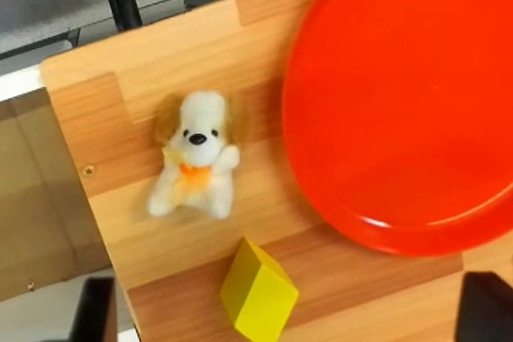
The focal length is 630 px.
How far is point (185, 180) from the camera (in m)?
0.32
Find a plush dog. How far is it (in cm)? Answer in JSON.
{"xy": [200, 122], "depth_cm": 31.2}
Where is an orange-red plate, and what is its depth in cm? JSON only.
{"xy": [453, 68], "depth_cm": 34.4}
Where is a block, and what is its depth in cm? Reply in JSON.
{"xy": [257, 289], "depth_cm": 33.2}
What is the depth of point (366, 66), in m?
0.34
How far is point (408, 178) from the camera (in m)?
0.36
